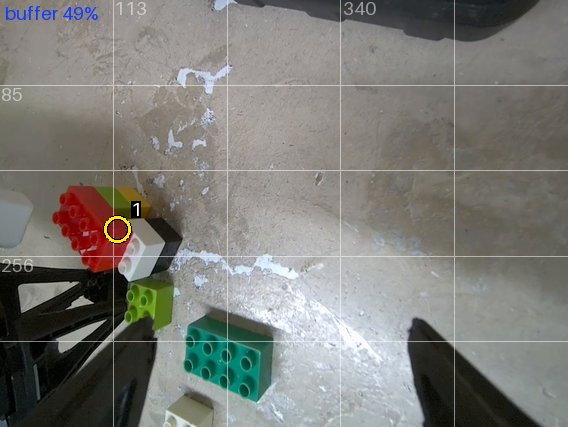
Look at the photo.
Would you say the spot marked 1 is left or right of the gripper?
left
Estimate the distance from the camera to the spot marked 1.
21.2 cm
